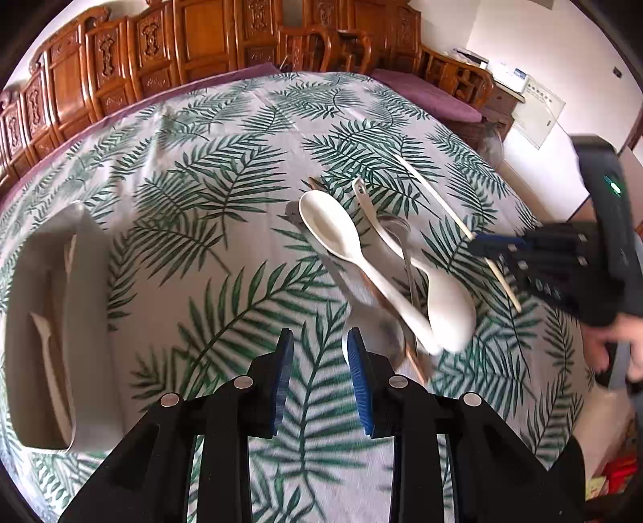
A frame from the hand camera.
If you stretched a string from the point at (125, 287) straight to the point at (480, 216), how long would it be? approximately 37.1 cm
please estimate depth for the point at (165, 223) approximately 19.6 cm
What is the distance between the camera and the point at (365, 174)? approximately 25.0 cm
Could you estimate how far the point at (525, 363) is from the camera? approximately 15.8 cm
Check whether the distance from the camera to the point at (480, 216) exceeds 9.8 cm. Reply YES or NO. YES
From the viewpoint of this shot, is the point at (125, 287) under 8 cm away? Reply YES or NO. NO
